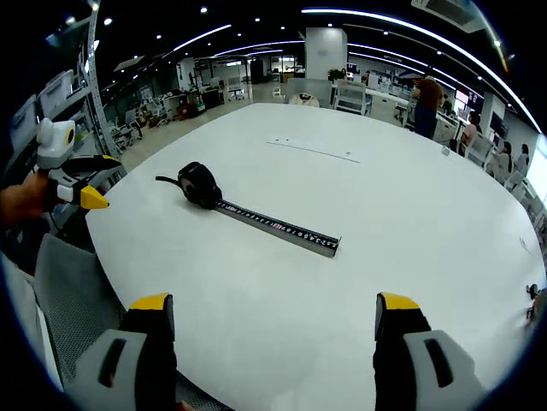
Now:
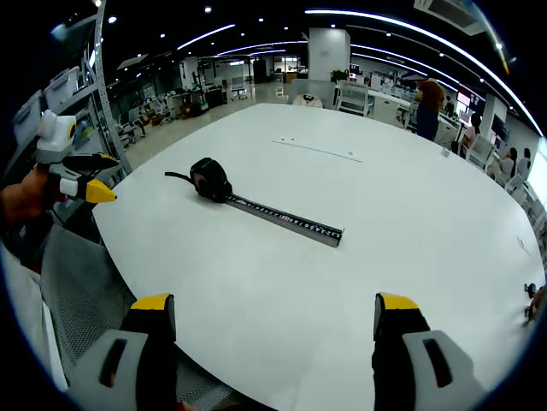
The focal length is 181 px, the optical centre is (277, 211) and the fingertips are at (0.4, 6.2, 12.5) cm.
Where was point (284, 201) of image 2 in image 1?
[276, 207]
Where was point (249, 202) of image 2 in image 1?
[239, 209]
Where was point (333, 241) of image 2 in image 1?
[329, 251]
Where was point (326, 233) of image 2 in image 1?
[321, 242]
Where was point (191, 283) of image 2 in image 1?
[184, 289]
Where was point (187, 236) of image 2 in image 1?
[175, 245]
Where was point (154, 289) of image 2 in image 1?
[151, 292]
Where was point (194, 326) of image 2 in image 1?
[190, 334]
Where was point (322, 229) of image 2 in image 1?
[317, 237]
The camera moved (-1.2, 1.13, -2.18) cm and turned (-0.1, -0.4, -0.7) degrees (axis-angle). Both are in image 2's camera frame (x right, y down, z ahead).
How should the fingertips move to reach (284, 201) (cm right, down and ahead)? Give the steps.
Match in image 1: (276, 207)
Lens distortion: small
Without the rotation = (276, 207) rotated by (0.1, 0.4, 0.7) degrees = (277, 207)
Disparity in x = 277 - 284 = -7 px, too small to triangulate
Depth by eye ≈ 36.6 cm
Right of the camera = (x - centre x) · depth / focal length = (284 - 277) · 36.6 / 181 = 1.4 cm
Down from the camera = (y - centre y) · depth / focal length = (201 - 211) · 36.6 / 181 = -2.0 cm
Offset = (right, down, depth) - fingertips = (1.4, -2.0, 36.6) - (0.4, 6.2, 12.5) = (1.0, -8.2, 24.1) cm
Is that point where the fingertips would close? no
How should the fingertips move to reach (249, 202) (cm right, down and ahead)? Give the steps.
Match in image 1: (239, 209)
Lens distortion: small
Without the rotation = (239, 209) rotated by (0.1, 0.4, 0.7) degrees = (240, 208)
Disparity in x = 240 - 249 = -9 px, too small to triangulate
Depth by eye ≈ 35.7 cm
Right of the camera = (x - centre x) · depth / focal length = (249 - 277) · 35.7 / 181 = -5.5 cm
Down from the camera = (y - centre y) · depth / focal length = (202 - 211) · 35.7 / 181 = -1.8 cm
Offset = (right, down, depth) - fingertips = (-5.5, -1.8, 35.7) - (0.4, 6.2, 12.5) = (-5.9, -8.0, 23.2) cm
Is that point where the fingertips would close? no
